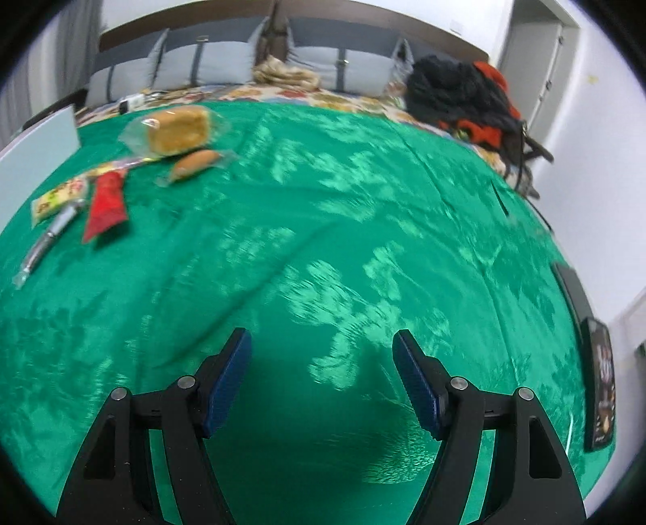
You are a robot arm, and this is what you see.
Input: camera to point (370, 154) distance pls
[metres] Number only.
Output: 0.312
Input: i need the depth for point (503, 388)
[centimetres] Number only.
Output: 12.4
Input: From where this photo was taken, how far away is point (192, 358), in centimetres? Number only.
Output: 11.5
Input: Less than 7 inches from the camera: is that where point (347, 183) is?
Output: No.
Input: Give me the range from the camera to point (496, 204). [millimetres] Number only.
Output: 300
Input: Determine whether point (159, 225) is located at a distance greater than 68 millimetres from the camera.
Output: Yes.
